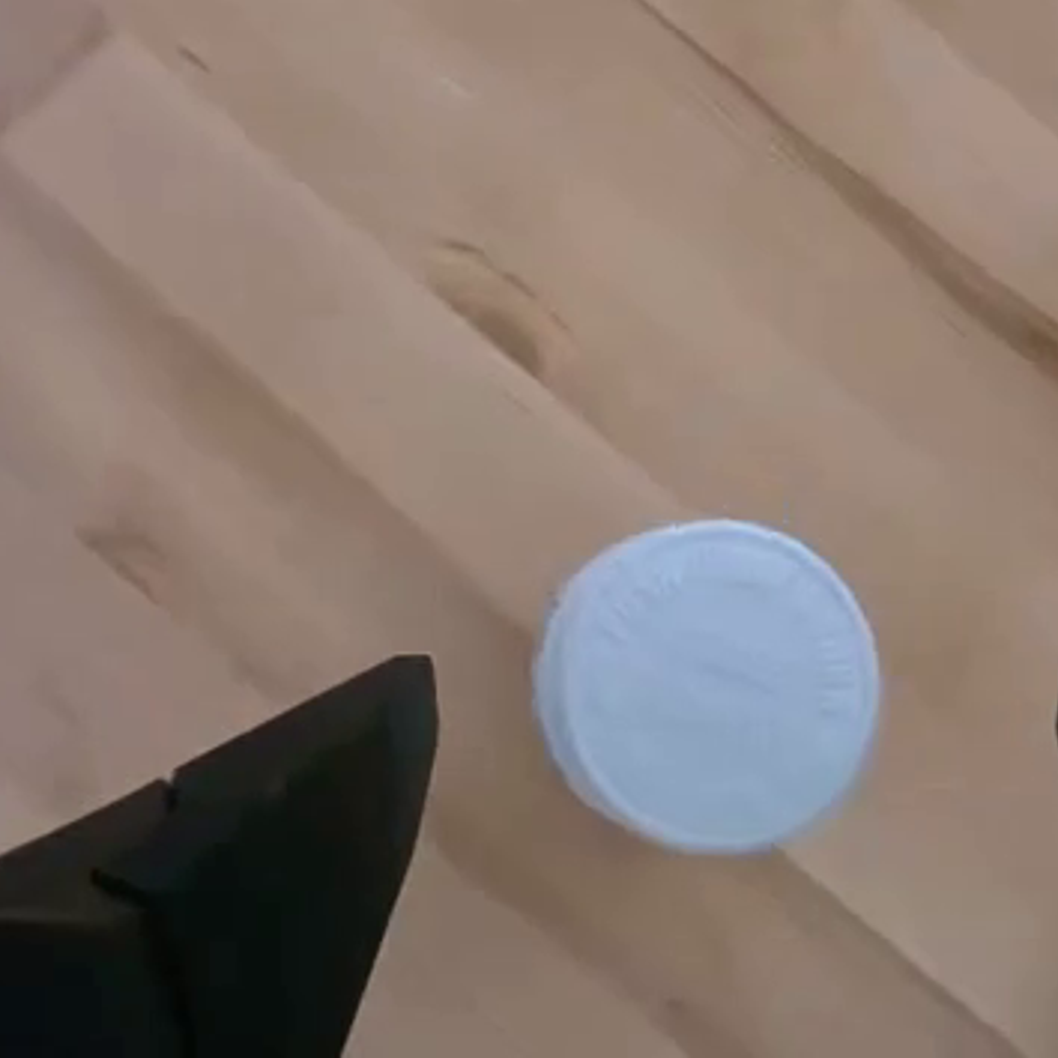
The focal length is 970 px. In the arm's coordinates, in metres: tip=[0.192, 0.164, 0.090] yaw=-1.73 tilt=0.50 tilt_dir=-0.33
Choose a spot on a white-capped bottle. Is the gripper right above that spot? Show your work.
White-capped bottle: at (712, 685)
Spot straight below the gripper: (738, 684)
Error right in the picture ≈ -0.003 m
Error up in the picture ≈ 0.000 m
Picture right, in the arm's axes = (cos(yaw), sin(yaw)) = (cos(-1.73), sin(-1.73)) = (-0.159, -0.987)
Picture up, in the arm's axes = (-sin(yaw), cos(yaw)) = (0.987, -0.159)
Move = error right · picture right + error up · picture up = -0.003 · (-0.159, -0.987) + 0.000 · (0.987, -0.159) = (0.000, 0.003) m
Goal = tip + move = (0.192, 0.164) + (0.000, 0.003) = (0.192, 0.167) m
Length of the move = √(0.000² + 0.003²) = 0.003 m
Lined up (within 0.02 m)? 0.003 < 0.02, so yes
